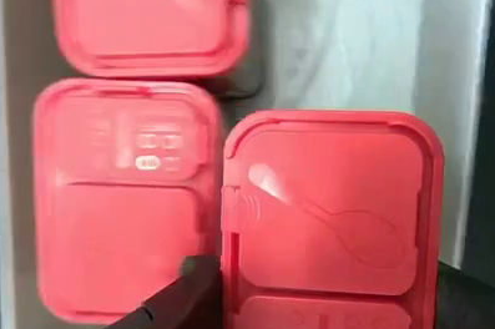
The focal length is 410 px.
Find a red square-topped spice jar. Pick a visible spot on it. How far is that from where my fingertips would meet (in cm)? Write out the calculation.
Where the fingertips would meet: at (316, 274), depth ≈ 11.0 cm
Red square-topped spice jar: at (332, 251), depth ≈ 8.8 cm
Ahead = object depth - fingertip depth = 8.8 - 11.0 = -2.2 cm
Right of the fingertips ≈ 0.1 cm
Down from the fingertips ≈ -0.9 cm
Distance = √(ahead² + right² + down²) = √((-2.2)² + 0.1² + (-0.9)²) = 2.4 cm
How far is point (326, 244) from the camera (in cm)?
8.8
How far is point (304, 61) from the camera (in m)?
0.175
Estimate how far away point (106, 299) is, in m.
0.104
